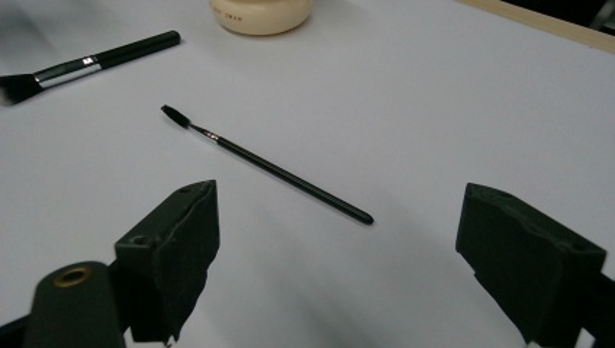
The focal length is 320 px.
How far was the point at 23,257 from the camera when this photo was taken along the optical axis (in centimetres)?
16.9

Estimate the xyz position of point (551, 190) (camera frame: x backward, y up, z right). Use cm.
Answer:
(-18.8, -1.0, 14.7)

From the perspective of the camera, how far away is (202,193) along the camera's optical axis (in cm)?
8.5

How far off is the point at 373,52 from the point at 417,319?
0.226m

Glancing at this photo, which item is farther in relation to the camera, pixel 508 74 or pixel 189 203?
pixel 508 74

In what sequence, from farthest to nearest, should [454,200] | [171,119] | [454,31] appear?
[454,31] > [171,119] > [454,200]

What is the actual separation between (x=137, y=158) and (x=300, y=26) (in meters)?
0.206

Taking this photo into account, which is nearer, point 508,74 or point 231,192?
point 231,192

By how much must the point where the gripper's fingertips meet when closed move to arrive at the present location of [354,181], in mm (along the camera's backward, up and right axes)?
(-82, 2, 20)

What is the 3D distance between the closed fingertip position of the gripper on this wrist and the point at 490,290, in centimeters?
5.5

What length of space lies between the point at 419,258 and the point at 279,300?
74 millimetres

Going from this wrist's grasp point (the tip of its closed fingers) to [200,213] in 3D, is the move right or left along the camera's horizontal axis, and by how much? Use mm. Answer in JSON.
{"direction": "left", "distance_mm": 36}

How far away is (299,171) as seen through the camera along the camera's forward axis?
7.90 inches

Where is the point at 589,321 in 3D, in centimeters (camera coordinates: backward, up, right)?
(-6.4, -3.0, 5.7)

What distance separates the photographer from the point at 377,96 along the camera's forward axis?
0.246 meters

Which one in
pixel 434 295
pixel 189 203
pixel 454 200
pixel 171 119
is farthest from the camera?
pixel 171 119

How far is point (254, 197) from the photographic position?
189 millimetres

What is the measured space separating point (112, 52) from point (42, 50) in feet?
0.284

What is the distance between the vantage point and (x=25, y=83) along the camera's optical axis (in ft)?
0.815

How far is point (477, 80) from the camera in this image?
258 mm

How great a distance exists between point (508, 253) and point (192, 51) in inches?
11.82

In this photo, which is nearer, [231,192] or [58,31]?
[231,192]

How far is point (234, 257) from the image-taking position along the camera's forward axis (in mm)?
166

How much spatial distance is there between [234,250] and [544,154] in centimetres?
20.6

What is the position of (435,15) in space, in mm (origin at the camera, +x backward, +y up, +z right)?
(-331, 168, 136)

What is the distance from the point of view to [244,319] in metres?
0.147

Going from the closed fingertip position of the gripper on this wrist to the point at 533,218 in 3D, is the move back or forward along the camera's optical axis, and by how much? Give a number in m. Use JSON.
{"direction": "back", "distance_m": 0.039}
